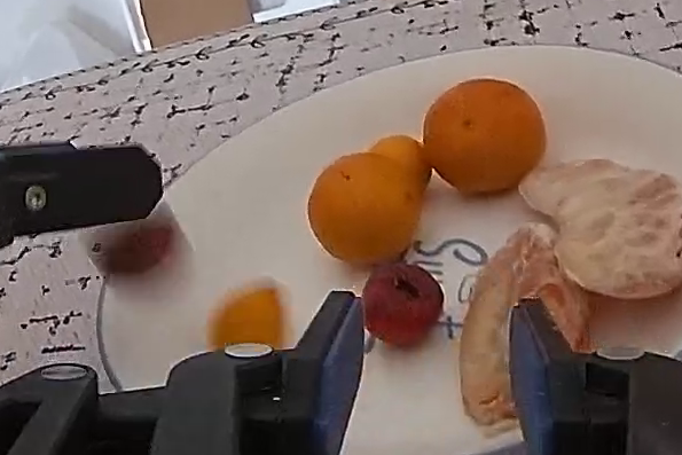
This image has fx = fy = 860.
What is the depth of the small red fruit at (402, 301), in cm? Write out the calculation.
Real size ≈ 2.6 cm
Edge pixels: (402, 261), (402, 350)
Size in pixels = 350 - 261 = 89 px
Depth = focal length * real size / size in pixels = 860 * 2.6 / 89 = 25.1 cm
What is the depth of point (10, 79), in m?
1.90
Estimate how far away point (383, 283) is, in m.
0.25
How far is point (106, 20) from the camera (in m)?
1.84
